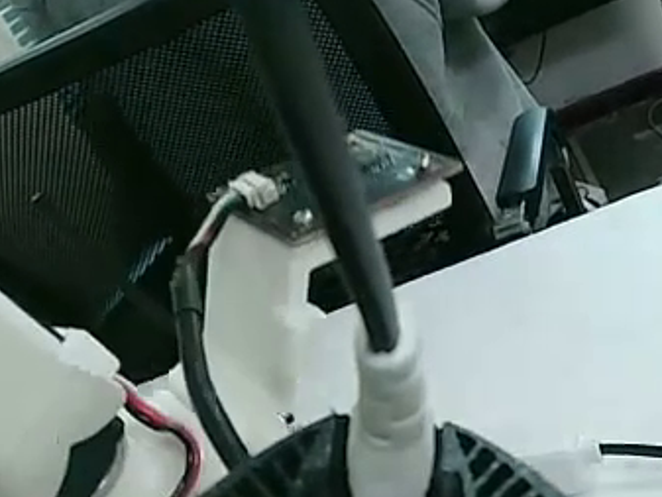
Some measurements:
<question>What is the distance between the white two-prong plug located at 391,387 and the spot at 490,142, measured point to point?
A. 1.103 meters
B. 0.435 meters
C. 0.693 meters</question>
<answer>C.</answer>
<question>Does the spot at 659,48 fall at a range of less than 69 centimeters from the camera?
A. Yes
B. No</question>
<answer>B.</answer>
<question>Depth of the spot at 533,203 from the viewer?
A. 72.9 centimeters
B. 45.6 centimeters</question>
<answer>A.</answer>
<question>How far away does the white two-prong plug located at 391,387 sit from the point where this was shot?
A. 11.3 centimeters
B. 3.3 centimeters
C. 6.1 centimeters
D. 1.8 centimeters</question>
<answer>A.</answer>
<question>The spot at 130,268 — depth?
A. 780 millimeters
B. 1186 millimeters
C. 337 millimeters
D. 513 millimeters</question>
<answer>A.</answer>
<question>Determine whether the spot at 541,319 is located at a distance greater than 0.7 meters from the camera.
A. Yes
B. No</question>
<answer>B.</answer>
